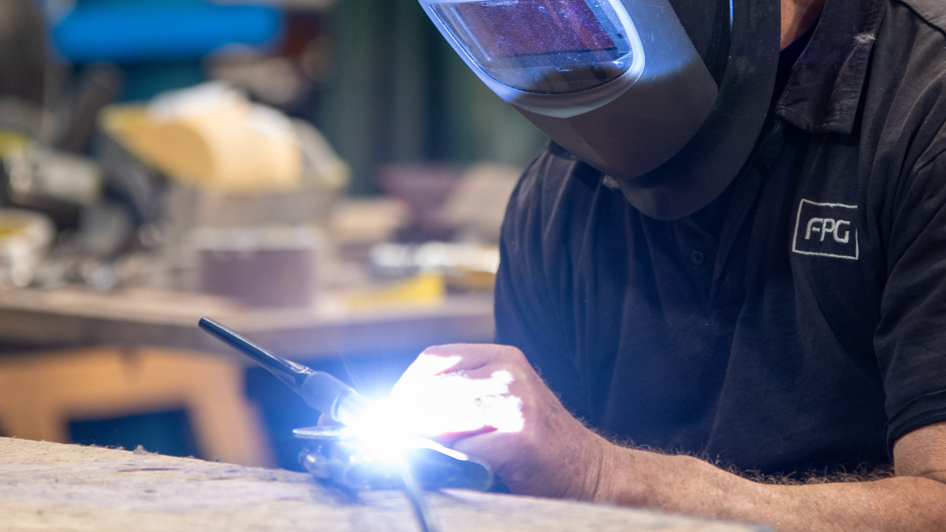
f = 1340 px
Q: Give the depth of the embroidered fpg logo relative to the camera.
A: ~93.2 cm.
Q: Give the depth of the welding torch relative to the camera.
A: ~82.3 cm.
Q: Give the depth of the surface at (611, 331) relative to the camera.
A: ~107.7 cm.
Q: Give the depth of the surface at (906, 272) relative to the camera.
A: ~86.2 cm.
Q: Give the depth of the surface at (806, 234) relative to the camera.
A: ~94.4 cm.
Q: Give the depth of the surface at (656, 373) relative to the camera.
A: ~103.5 cm.
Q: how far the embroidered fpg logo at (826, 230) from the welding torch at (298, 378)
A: ~38.2 cm.
